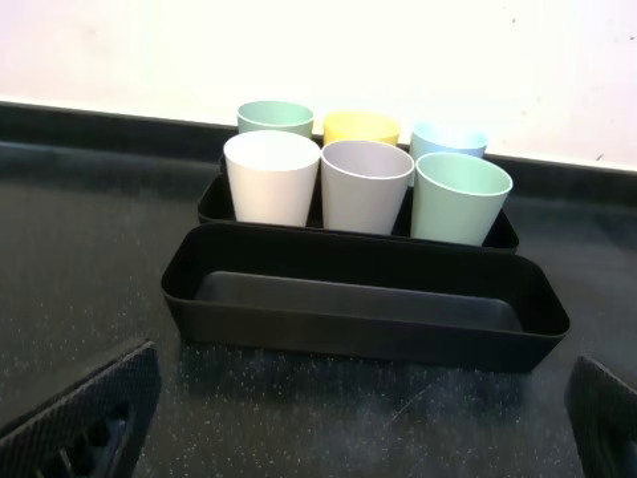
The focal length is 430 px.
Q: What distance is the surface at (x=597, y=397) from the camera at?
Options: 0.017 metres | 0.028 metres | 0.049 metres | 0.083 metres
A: 0.083 metres
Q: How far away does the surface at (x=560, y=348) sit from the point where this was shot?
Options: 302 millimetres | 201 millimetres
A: 302 millimetres
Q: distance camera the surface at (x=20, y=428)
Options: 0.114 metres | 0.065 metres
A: 0.065 metres
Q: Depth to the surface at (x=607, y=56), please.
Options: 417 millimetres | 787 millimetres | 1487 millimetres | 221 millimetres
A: 417 millimetres
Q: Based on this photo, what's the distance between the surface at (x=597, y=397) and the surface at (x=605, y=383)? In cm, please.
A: 0.5 centimetres.
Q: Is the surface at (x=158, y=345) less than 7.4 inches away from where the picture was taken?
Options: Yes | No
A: No
